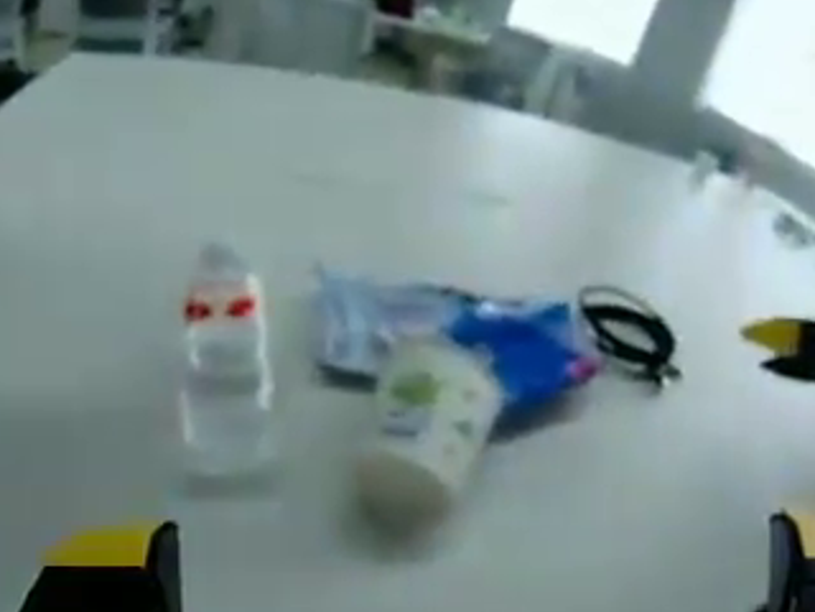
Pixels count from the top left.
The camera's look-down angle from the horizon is 33 deg.
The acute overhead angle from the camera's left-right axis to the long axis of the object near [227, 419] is 75 deg.
